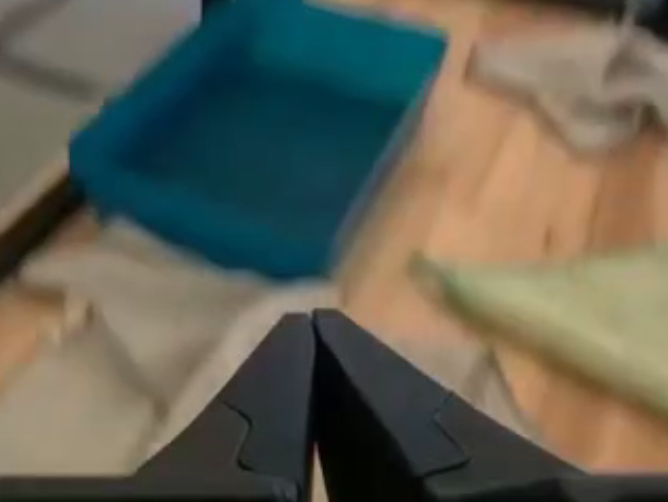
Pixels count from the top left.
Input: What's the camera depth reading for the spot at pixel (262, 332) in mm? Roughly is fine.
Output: Approximately 355 millimetres.
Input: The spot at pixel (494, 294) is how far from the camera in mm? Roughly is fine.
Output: Approximately 445 millimetres.
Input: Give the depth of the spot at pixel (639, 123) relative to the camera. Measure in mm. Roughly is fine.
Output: Approximately 579 millimetres.
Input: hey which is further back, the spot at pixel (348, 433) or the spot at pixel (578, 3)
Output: The spot at pixel (578, 3).
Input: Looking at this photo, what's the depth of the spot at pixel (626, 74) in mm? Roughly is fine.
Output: Approximately 585 millimetres.
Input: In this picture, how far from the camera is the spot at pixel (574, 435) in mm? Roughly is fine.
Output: Approximately 389 millimetres.
